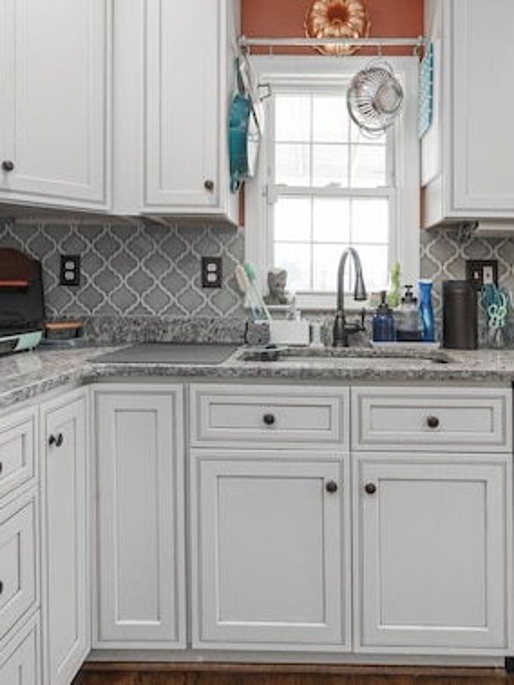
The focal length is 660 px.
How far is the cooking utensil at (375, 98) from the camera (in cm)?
257.2
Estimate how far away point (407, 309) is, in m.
2.561
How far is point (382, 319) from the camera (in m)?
2.553
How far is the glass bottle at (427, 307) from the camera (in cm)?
260.0
